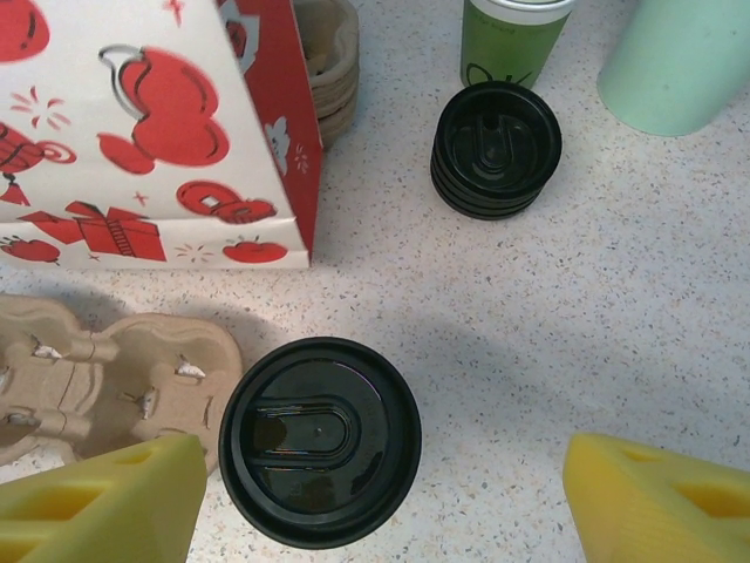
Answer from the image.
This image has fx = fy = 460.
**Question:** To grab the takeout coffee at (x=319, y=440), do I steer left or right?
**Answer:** Left, I think.

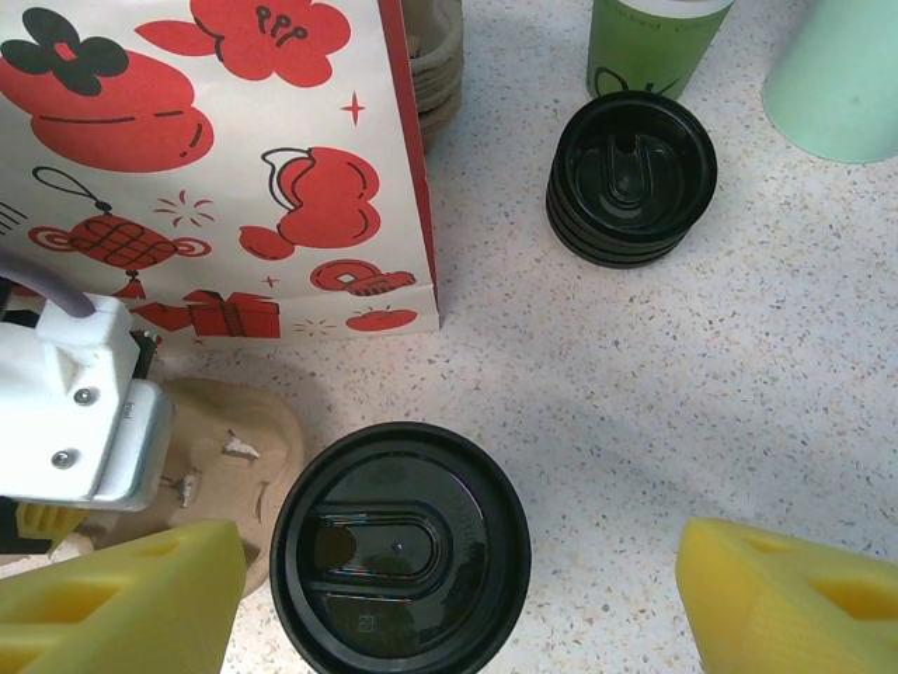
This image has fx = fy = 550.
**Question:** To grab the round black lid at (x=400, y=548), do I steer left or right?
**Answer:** Left, I think.

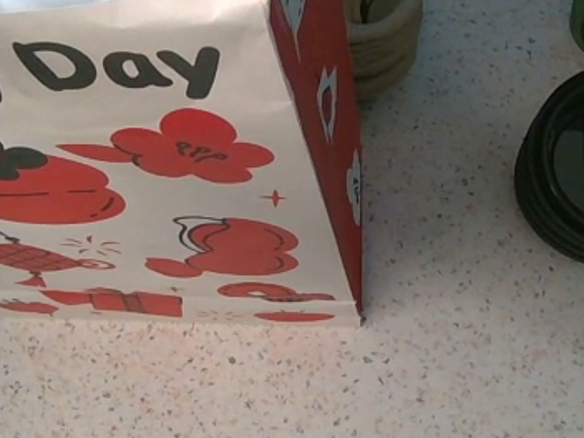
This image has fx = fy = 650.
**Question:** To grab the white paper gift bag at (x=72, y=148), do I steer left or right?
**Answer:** Left, I think.

